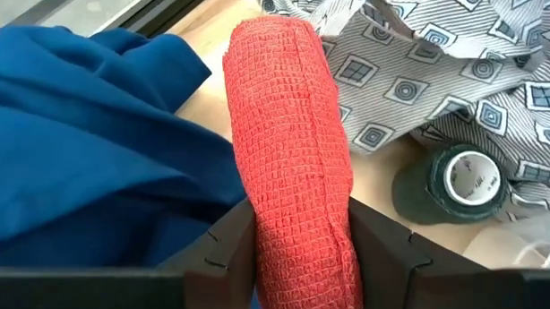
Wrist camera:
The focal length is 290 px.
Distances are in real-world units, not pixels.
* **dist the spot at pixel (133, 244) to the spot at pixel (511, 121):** 21 cm
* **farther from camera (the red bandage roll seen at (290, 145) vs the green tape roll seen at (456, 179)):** the green tape roll
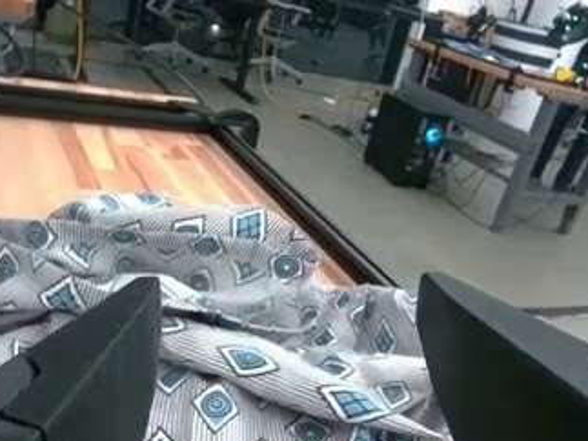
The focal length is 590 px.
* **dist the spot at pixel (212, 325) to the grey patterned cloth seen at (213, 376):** 3 cm
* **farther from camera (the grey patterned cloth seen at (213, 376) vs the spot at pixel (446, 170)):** the spot at pixel (446, 170)
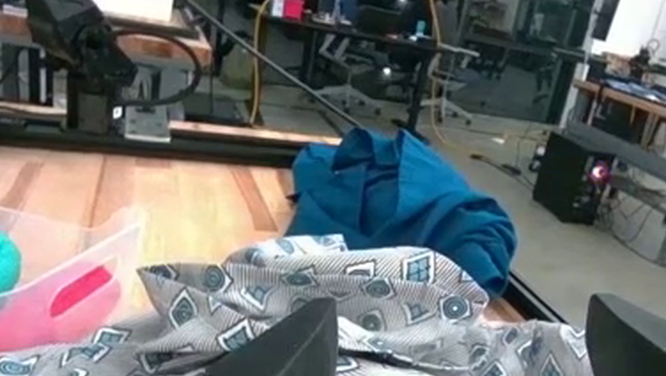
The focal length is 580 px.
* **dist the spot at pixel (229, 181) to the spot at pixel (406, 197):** 26 cm
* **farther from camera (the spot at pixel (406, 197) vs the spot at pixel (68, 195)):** the spot at pixel (68, 195)
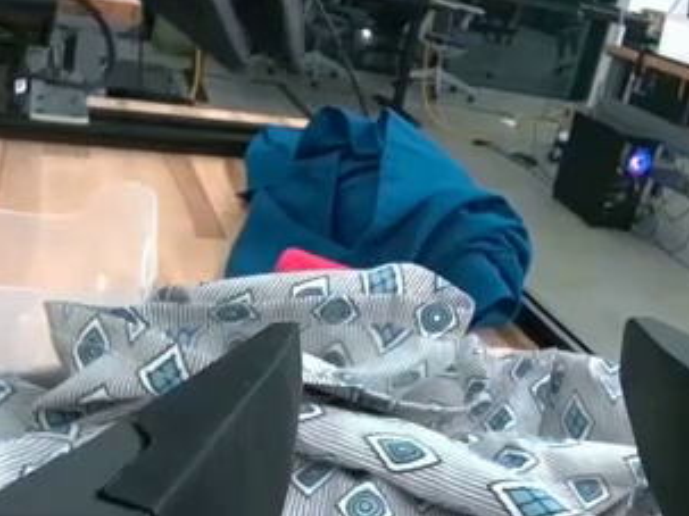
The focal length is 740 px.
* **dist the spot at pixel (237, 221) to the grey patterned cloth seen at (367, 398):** 33 cm
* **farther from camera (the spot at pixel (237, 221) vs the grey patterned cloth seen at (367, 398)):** the spot at pixel (237, 221)
